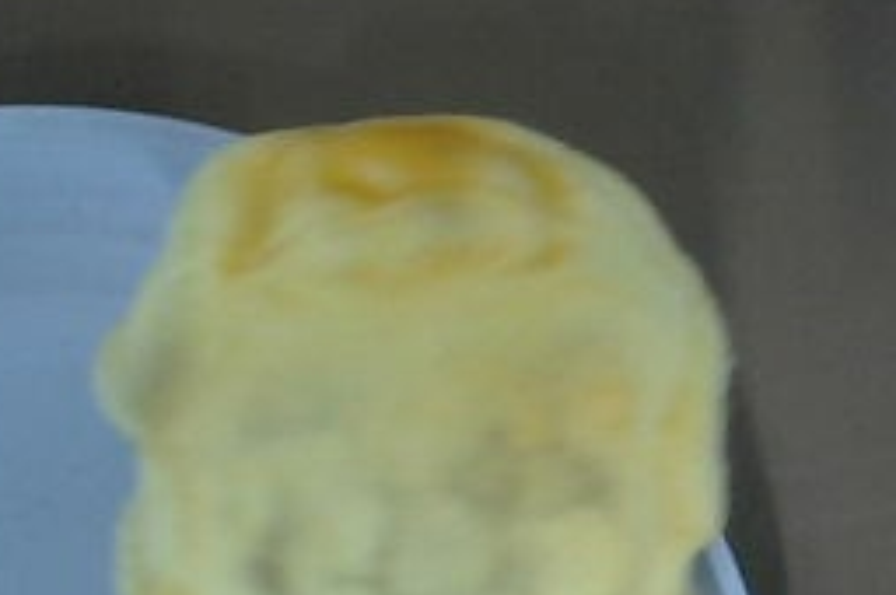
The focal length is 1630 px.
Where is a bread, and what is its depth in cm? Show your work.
Pixel: (411, 376)
Opposite edges: (120, 540), (708, 540)
Span in pixels = 708 − 120 = 588 px
True span ≈ 6.5 cm
Depth = focal length × true span / span in pixels = 1630 × 6.5 / 588 = 18.0 cm
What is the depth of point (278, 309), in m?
0.169
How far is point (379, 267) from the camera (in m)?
0.168
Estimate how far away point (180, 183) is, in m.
0.213
